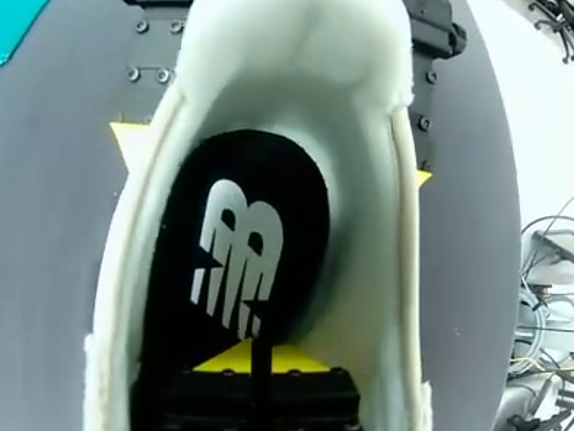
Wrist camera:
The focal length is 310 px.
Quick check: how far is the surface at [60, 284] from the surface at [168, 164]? Looks like 117mm.
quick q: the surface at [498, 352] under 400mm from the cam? Yes
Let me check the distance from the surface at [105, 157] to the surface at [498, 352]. The distance is about 271mm.
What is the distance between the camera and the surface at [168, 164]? Close to 67mm.
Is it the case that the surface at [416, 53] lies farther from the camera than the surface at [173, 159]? Yes
